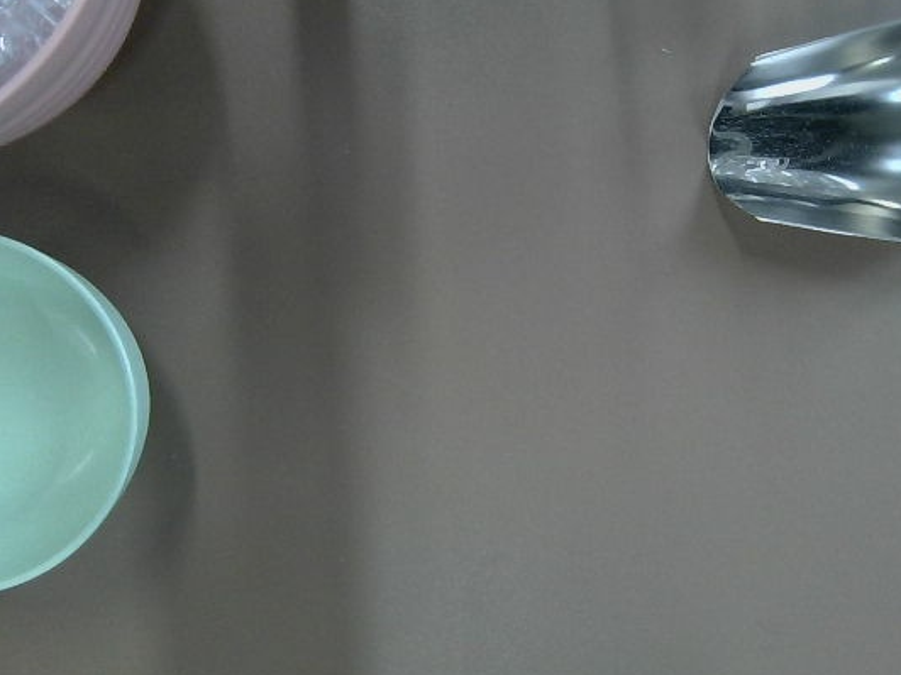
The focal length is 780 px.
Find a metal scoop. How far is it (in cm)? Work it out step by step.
Position in the image: (895, 127)
Edges: (881, 24), (881, 239)
Size in pixels = 239 - 24 = 215 px
Physical size ~ 9.4 cm
Distance from the camera = focal length * physical size / size in pixels = 780 * 9.4 / 215 = 34.1 cm
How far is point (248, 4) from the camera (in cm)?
34.3
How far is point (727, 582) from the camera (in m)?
0.353
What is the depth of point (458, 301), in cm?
34.8
